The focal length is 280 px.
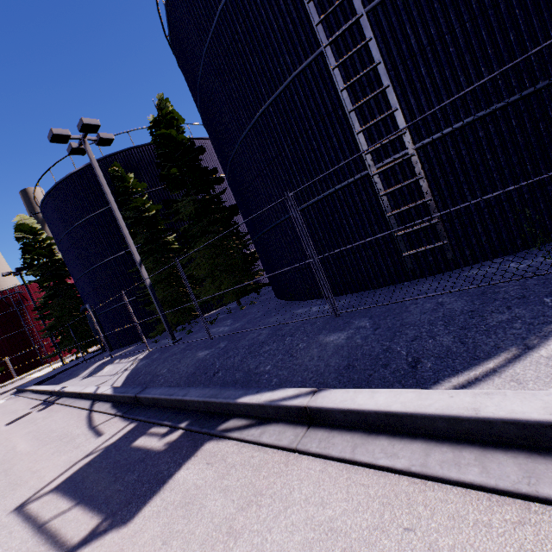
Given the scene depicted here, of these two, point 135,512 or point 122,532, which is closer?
point 122,532

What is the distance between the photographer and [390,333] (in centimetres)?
466

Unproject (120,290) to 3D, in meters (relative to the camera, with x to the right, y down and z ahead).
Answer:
(-10.76, 0.98, 19.08)

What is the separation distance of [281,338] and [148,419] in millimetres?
3275

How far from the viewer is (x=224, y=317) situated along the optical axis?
14023mm

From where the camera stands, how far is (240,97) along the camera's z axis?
8.75 metres

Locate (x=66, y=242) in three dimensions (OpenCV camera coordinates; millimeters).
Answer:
(-15263, -2423, 20141)

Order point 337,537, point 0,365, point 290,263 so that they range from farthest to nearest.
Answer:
point 0,365, point 290,263, point 337,537

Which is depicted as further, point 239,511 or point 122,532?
point 122,532

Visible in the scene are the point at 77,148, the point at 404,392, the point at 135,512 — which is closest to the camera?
the point at 404,392

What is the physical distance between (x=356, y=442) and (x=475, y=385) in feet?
5.18

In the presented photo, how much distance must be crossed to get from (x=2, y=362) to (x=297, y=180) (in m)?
52.8

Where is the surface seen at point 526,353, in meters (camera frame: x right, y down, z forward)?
(2.87, 0.88, 3.16)

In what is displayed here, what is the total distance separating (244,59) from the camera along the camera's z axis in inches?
317

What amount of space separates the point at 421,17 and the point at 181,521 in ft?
29.7

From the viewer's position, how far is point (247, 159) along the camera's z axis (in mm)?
9648

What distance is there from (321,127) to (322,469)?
24.1 ft

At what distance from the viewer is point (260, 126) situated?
8531mm

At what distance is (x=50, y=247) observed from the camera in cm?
2612

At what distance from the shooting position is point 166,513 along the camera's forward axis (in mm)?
2859

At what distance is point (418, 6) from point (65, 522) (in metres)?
10.3

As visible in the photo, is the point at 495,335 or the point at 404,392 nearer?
the point at 404,392

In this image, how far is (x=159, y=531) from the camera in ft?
8.74
